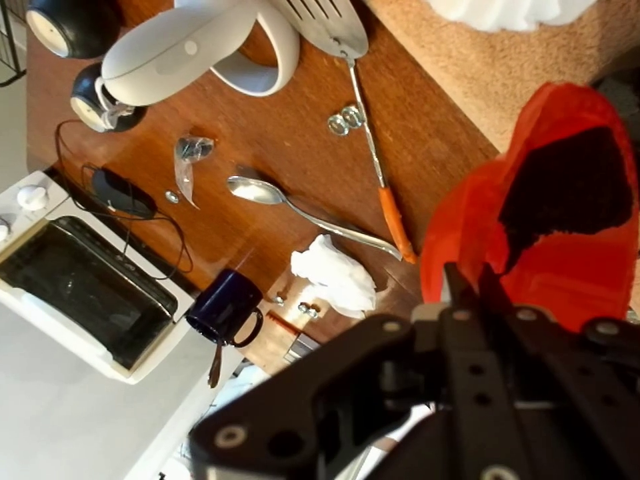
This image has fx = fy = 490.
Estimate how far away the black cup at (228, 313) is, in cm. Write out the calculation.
True span ~ 11.1 cm
Edges: (209, 339), (252, 282)
Apparent span = sqrt((252 - 209)**2 + (339 - 282)**2) = 71 px
Distance from the camera = focal length * true span / apparent span = 490 * 11.1 / 71 = 76.6 cm
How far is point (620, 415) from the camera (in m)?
0.08
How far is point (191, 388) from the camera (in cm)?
187.1
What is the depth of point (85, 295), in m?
1.01
